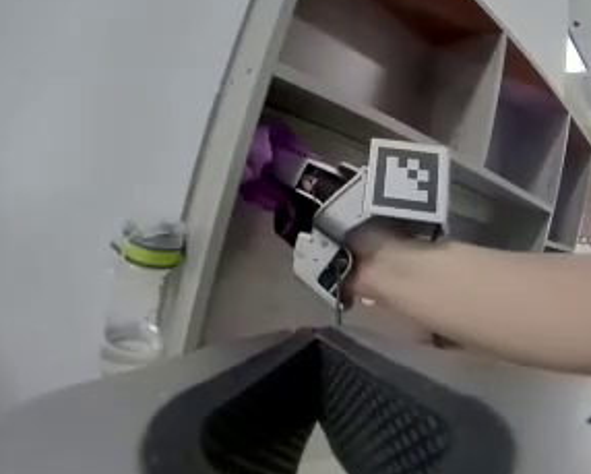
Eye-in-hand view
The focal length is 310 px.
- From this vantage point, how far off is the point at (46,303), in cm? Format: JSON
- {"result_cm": 30.3}
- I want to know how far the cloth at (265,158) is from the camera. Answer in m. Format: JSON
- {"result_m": 0.297}
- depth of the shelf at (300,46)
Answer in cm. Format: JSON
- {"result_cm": 34.3}
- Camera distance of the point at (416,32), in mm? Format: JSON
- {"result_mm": 411}
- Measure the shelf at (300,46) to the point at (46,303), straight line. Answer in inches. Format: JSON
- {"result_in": 17.1}
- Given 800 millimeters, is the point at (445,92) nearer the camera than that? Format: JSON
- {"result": true}
